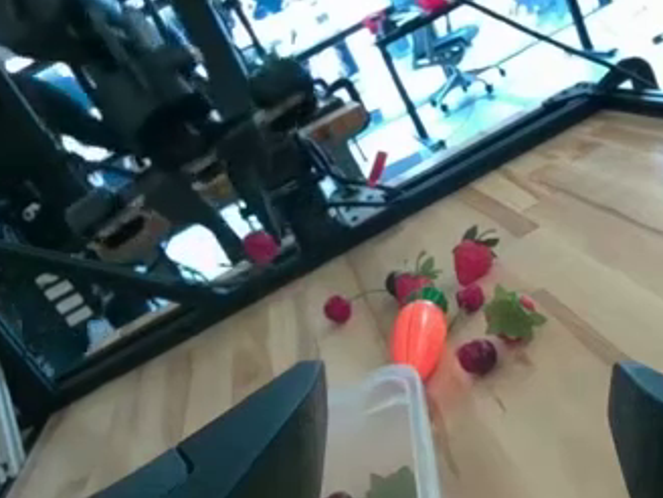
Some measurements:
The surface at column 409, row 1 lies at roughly 351 cm from the camera.
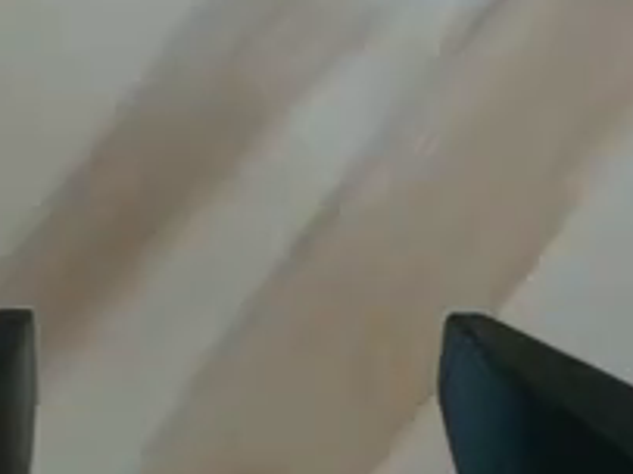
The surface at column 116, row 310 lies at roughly 21 cm from the camera.
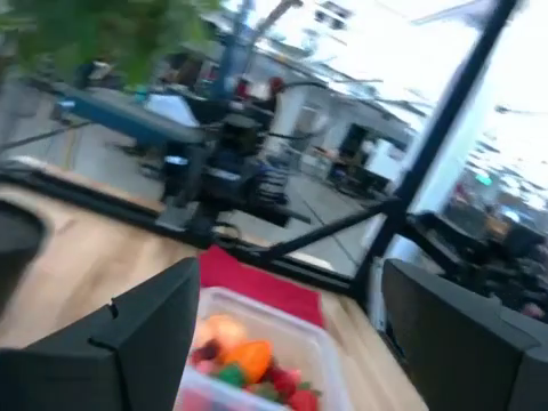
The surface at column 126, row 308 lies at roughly 7 cm from the camera.
